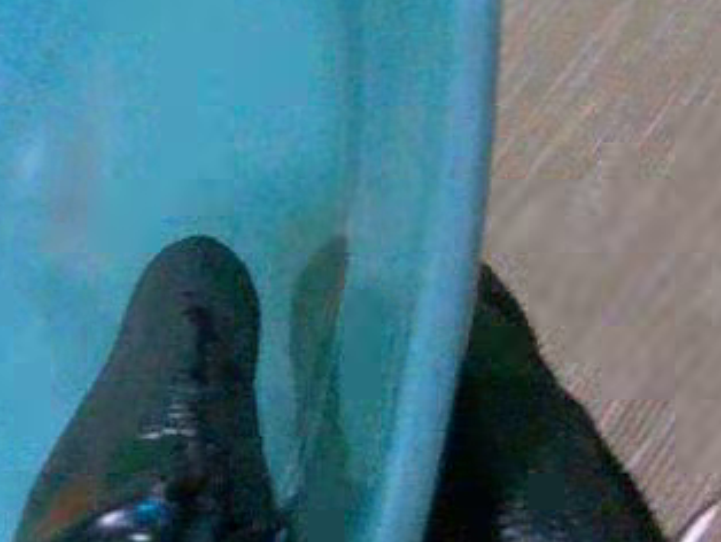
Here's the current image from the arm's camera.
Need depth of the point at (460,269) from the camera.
5.5 centimetres
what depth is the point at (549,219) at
18.0 centimetres
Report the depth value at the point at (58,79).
17.7 centimetres
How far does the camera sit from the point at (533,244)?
17.7 centimetres
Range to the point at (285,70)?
10.8 centimetres
